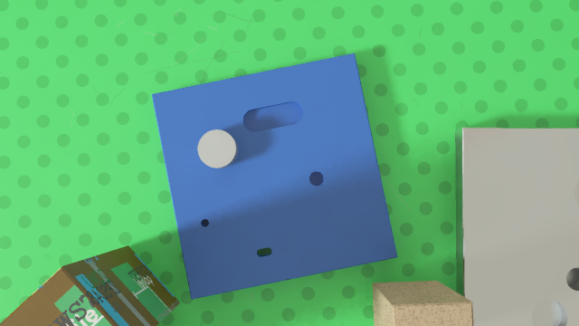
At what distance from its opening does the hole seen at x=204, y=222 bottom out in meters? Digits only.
0.008

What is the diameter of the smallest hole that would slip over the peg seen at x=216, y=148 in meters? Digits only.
0.019

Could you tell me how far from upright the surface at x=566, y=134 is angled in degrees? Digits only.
90

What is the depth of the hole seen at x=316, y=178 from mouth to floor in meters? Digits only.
0.006

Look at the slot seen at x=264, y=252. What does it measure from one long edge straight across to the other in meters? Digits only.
0.004

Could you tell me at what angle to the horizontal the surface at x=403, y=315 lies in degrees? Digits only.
0

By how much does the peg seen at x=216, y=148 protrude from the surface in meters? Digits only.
0.010

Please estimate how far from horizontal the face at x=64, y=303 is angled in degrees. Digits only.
0

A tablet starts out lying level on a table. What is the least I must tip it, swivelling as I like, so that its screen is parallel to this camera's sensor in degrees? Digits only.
3

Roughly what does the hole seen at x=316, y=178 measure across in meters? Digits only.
0.007

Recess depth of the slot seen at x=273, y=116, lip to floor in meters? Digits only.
0.004

